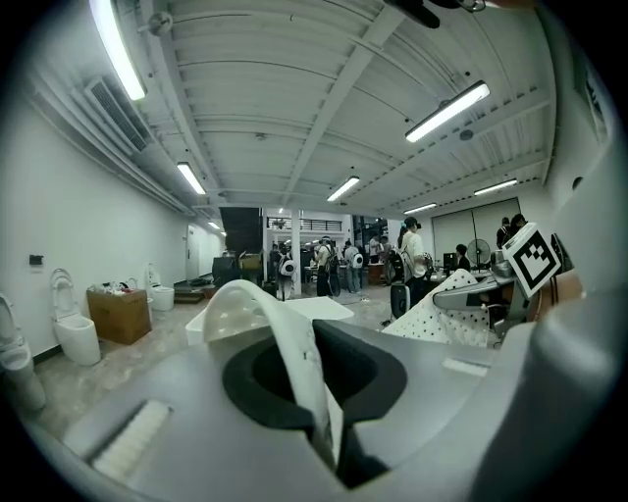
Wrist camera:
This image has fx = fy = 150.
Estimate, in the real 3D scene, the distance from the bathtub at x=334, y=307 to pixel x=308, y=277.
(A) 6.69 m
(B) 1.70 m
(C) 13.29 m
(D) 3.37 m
(D)
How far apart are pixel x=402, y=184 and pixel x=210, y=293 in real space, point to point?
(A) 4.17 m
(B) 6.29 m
(B)
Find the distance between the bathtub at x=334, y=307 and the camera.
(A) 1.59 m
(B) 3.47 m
(A)
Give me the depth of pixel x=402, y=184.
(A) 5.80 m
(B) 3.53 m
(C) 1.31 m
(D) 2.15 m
(B)
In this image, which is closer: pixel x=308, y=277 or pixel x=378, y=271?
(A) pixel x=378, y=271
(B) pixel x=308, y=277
(B)
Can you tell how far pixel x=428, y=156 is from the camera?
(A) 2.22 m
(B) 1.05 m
(A)
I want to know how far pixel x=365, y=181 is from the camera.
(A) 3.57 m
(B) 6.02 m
(A)
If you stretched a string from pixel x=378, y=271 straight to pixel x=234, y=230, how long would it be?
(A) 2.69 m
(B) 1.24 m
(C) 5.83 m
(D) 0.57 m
(C)
